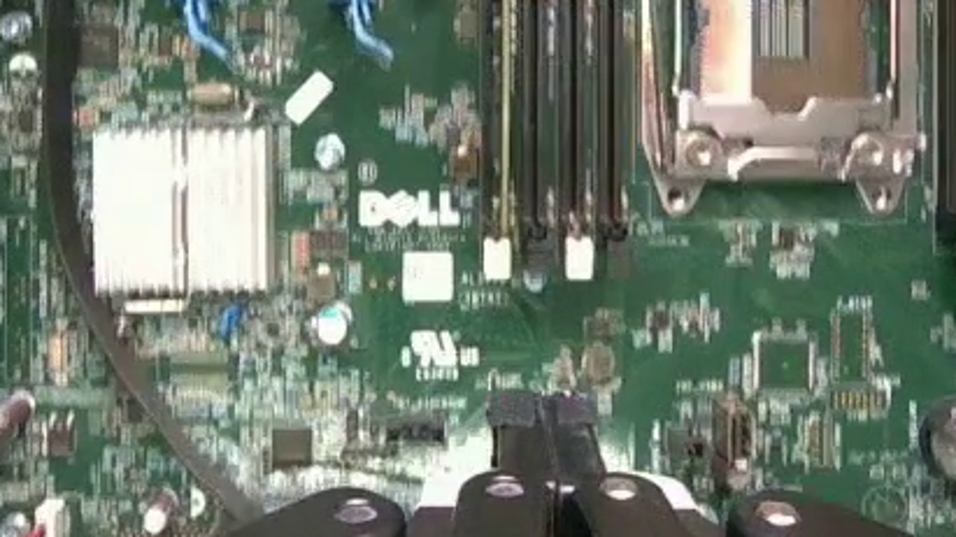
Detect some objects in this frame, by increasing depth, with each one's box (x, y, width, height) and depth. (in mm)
1. silver heatsink: [91, 126, 183, 172]; 235 mm
2. cylindrical capacitor: [142, 488, 37, 49]; 240 mm

